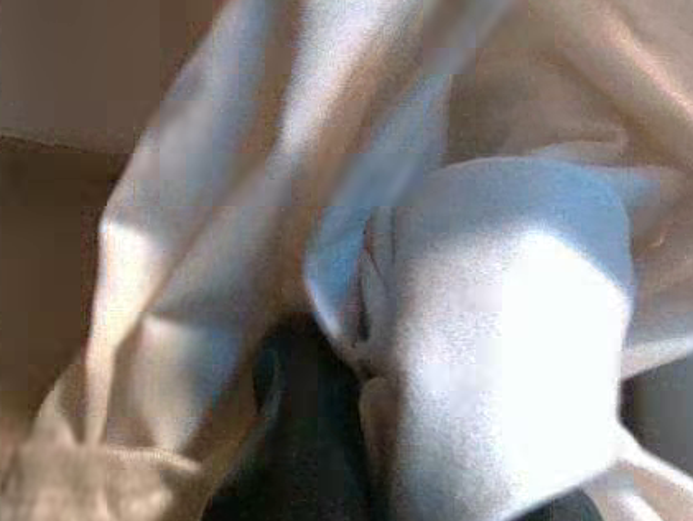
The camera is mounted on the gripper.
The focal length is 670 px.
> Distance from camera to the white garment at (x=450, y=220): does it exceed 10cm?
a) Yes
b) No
b)
